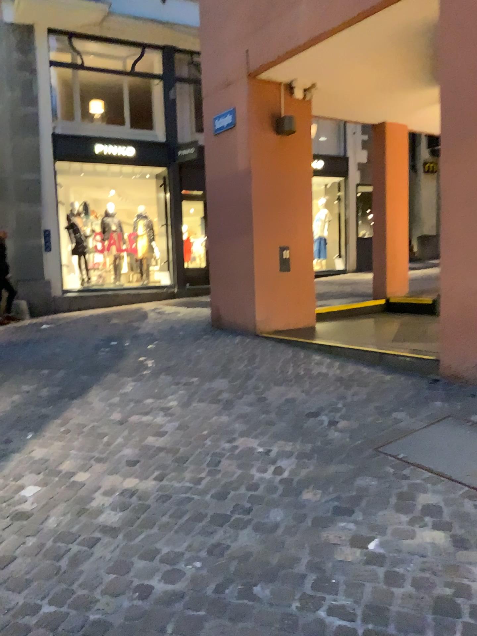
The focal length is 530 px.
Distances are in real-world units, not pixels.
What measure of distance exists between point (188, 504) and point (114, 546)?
412mm

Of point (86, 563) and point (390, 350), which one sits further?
point (390, 350)

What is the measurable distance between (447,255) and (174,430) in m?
2.26

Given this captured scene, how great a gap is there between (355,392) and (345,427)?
2.11 ft

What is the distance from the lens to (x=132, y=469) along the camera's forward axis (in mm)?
2896

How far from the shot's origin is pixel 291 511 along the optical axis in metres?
2.37

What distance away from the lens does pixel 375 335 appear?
4844mm

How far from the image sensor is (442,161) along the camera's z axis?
12.8 ft

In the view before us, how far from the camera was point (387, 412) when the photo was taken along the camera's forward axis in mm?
3439

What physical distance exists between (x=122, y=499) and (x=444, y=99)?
3500mm

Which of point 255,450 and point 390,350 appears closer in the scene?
point 255,450

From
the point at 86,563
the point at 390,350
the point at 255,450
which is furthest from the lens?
the point at 390,350

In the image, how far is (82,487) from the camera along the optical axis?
274cm

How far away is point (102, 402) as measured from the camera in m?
4.03

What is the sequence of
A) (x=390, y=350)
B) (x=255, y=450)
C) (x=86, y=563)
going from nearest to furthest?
1. (x=86, y=563)
2. (x=255, y=450)
3. (x=390, y=350)

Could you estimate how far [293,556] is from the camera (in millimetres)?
2051

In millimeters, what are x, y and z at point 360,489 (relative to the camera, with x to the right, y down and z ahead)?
(581, 845, 2506)

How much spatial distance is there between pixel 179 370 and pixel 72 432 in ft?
4.66

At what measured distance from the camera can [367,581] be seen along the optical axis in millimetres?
1873

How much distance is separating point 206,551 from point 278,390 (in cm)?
200

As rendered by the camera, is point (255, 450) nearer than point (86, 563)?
No

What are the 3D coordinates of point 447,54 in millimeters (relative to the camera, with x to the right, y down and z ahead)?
(1532, -1872, 3865)

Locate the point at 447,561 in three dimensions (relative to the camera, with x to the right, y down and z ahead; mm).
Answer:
(774, 924, 1953)
